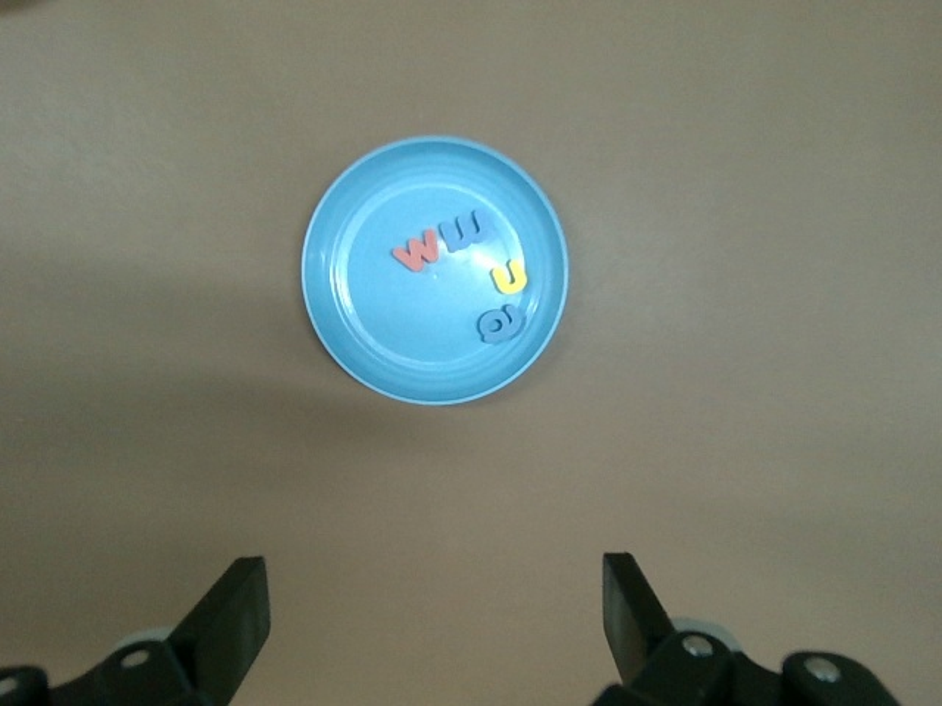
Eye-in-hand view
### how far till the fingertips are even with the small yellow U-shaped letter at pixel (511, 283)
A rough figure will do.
About 28 cm along the axis.

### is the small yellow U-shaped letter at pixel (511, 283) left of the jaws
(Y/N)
N.

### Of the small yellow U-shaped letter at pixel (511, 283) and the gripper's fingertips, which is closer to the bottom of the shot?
The gripper's fingertips are closer to the bottom edge than the small yellow U-shaped letter at pixel (511, 283).

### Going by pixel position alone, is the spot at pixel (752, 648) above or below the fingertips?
The spot at pixel (752, 648) appears below the fingertips in the photo.

